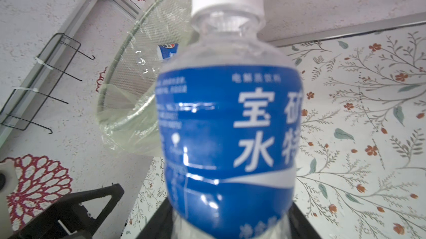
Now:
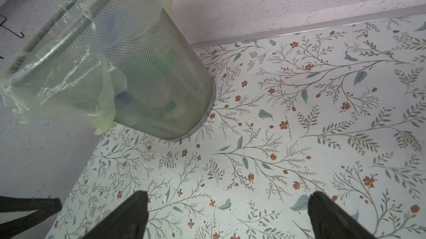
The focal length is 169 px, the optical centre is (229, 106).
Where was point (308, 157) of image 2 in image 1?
[413, 196]
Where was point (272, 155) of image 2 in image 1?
[359, 186]
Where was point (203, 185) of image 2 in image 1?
hidden
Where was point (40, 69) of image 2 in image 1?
[138, 118]
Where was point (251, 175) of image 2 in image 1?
[332, 207]
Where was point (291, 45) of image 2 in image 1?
[371, 48]
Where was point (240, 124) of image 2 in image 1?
[310, 144]
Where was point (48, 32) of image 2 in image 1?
[120, 59]
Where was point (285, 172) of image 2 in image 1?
[380, 209]
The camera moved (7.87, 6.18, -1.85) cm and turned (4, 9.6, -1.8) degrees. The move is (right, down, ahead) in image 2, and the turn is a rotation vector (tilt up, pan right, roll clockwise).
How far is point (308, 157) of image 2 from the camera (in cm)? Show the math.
Same point in image 1: (413, 196)
Lens distortion: small, but non-square pixels can throw off triangulation
Estimated depth ~ 28.6 cm
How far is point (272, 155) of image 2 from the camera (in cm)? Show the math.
Same point in image 1: (359, 186)
Lens distortion: small, but non-square pixels can throw off triangulation
Estimated depth ~ 31.4 cm
